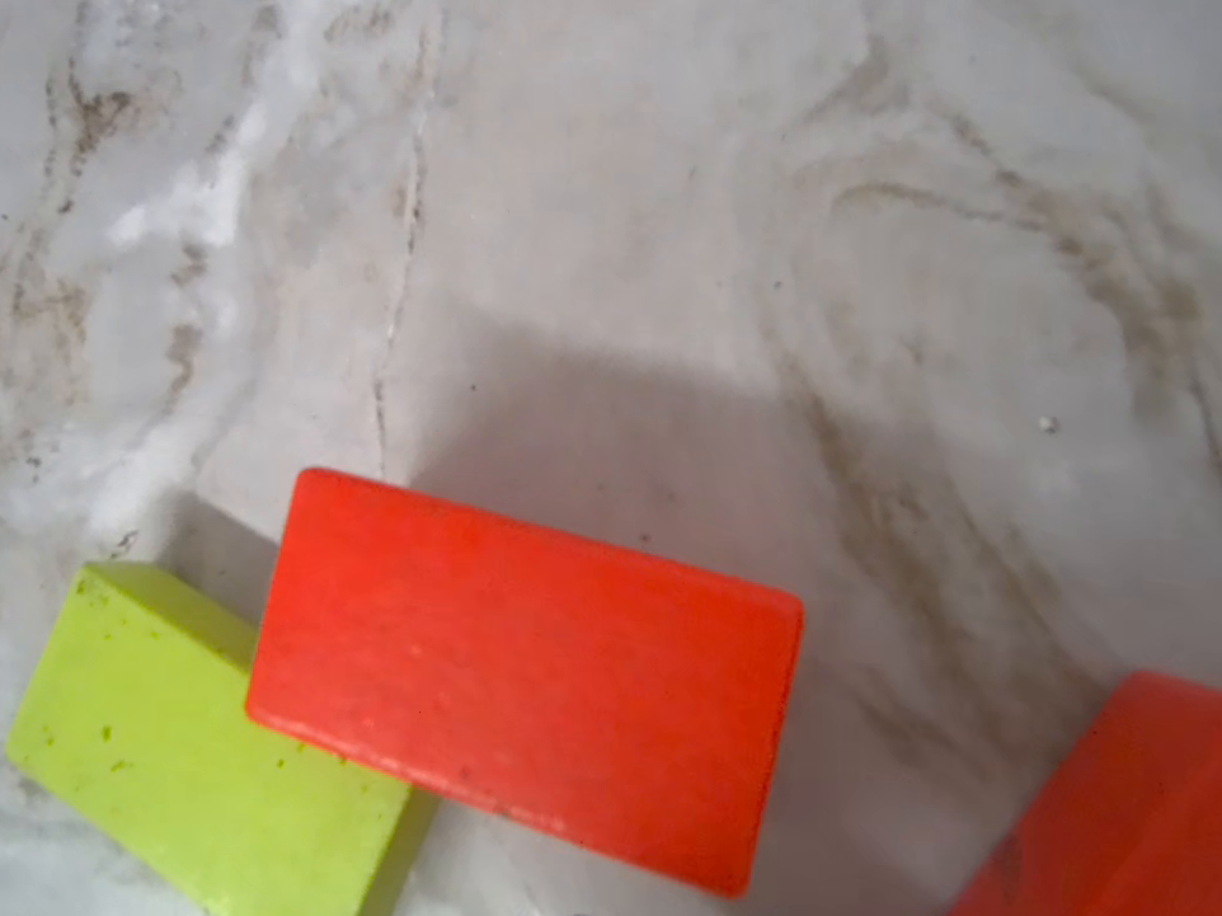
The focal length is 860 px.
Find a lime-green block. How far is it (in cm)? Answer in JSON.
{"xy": [273, 828], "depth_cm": 11.5}
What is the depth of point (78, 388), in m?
0.147
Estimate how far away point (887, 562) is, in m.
0.111
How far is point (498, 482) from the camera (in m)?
0.126
